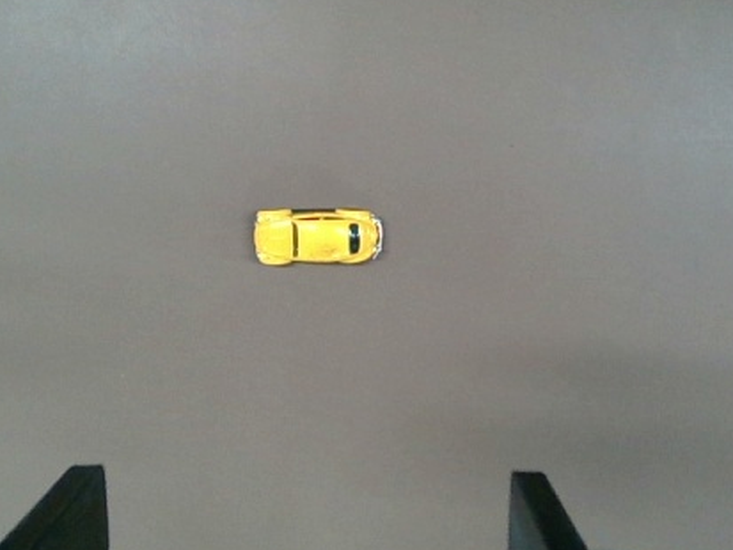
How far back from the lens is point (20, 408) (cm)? Roughly 64.1 cm from the viewpoint.
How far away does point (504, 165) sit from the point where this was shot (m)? It's 0.590 m away.
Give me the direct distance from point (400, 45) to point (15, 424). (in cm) Straight line: 49.5 cm.
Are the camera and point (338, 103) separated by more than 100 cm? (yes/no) no
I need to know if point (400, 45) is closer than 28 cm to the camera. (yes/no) no
